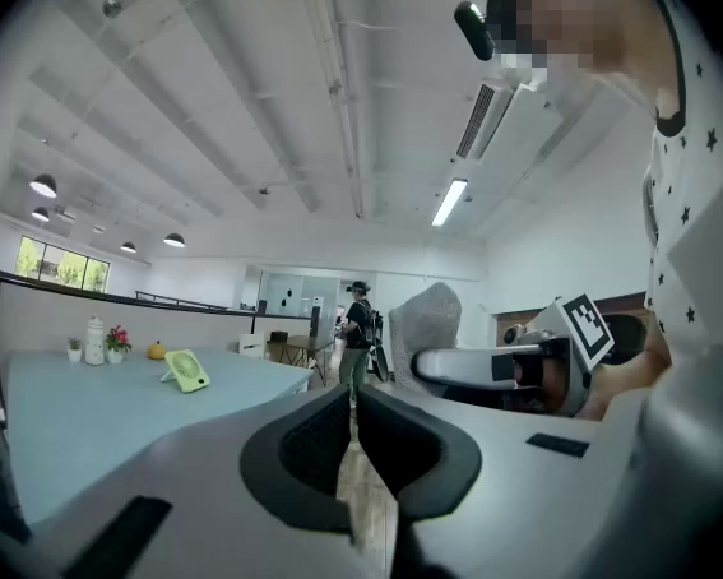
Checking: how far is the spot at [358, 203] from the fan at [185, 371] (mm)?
3928 millimetres
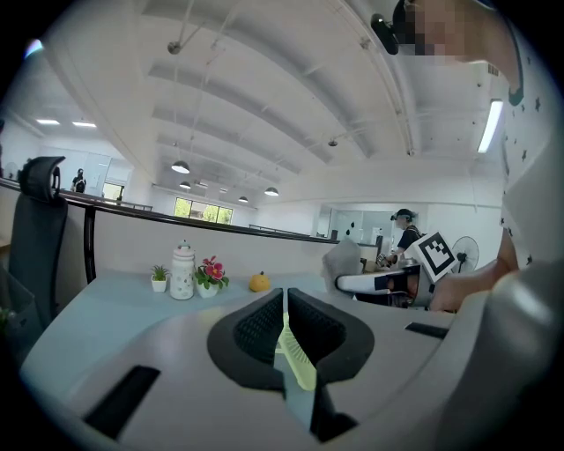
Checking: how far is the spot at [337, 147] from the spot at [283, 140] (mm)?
1617 millimetres
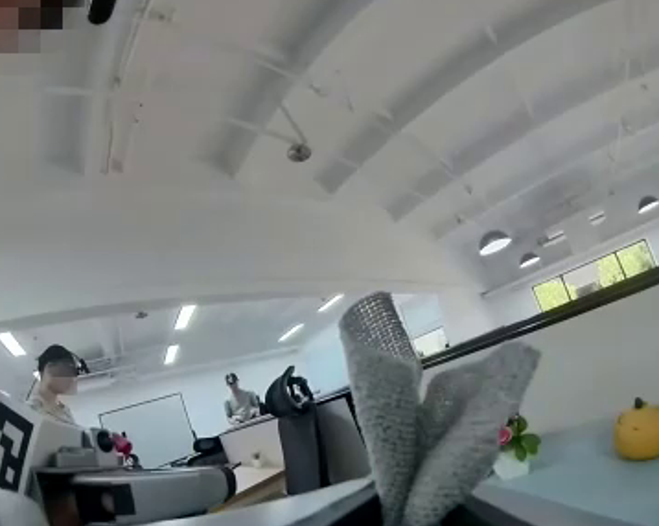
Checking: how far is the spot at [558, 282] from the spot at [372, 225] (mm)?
3964 millimetres
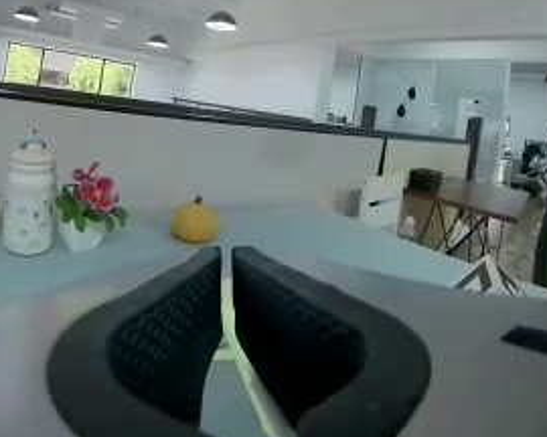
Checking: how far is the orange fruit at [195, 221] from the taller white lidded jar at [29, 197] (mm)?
311 millimetres
